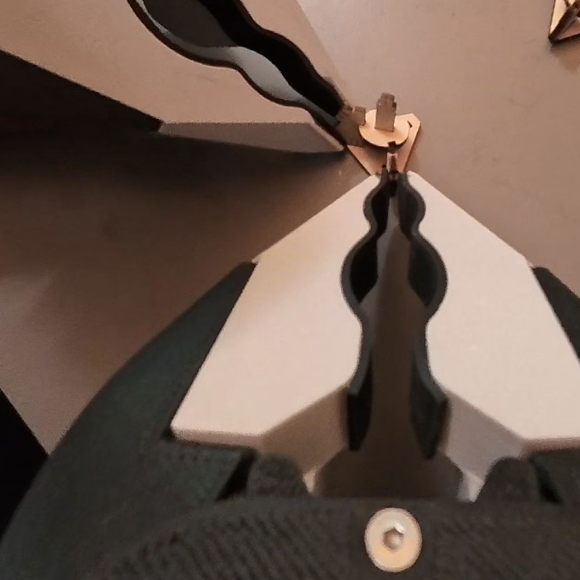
far object pixel (x=189, y=216) vs the assembly @ (x=384, y=133) ... pixel (x=189, y=216)
pixel (x=210, y=486) z-depth ... 6.7 cm
camera depth of pixel (x=187, y=418) ... 7.5 cm
depth to pixel (x=351, y=238) ... 10.1 cm
